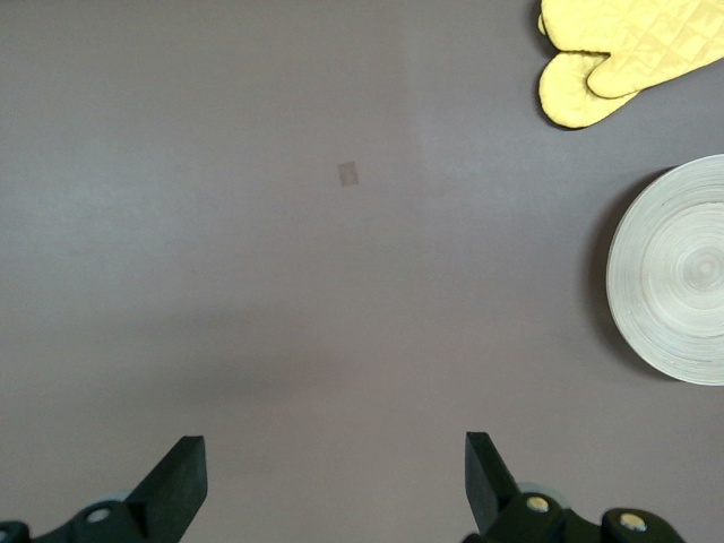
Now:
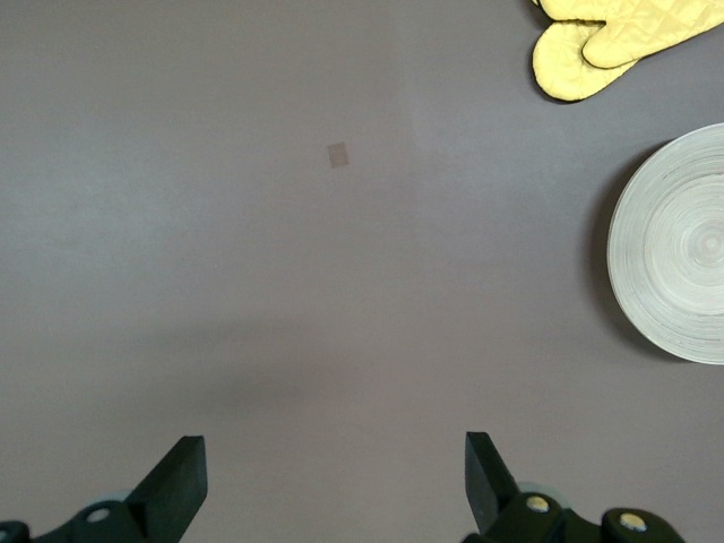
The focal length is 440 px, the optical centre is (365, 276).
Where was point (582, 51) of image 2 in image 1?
[586, 81]
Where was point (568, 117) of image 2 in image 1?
[572, 143]
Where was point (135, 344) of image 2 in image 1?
[144, 353]
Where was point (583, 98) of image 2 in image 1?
[586, 126]
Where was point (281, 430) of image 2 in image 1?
[285, 440]
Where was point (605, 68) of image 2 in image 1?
[609, 98]
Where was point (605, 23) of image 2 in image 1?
[610, 54]
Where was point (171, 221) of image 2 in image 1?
[182, 234]
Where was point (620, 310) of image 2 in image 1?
[617, 331]
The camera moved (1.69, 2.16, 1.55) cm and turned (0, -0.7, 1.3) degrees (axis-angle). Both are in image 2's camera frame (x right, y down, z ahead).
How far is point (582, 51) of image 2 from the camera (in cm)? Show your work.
In image 1: (586, 81)
Lens distortion: small
Corrected for the turn = (586, 81) rotated by (0, 0.7, -1.3) degrees = (588, 75)
Shift in y = 75 - 51 = 24 px
Pixels from centre = 75 - 276 = -201 px
Depth = (focal length * move down - pixels from centre * move ahead) / shift = (440 * 2.16 - (-201) * 1.55) / 24 = (950.4 - (-311.55)) / 24 = 1261.95 / 24 = 52.6 cm
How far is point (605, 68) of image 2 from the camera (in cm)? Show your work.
In image 1: (609, 98)
Lens distortion: small
Corrected for the turn = (609, 98) rotated by (0, 0.7, -1.3) degrees = (612, 91)
Shift in y = 91 - 68 = 23 px
Pixels from centre = 91 - 276 = -185 px
Depth = (focal length * move down - pixels from centre * move ahead) / shift = (440 * 2.16 - (-185) * 1.55) / 23 = (950.4 - (-286.75)) / 23 = 1237.15 / 23 = 53.8 cm
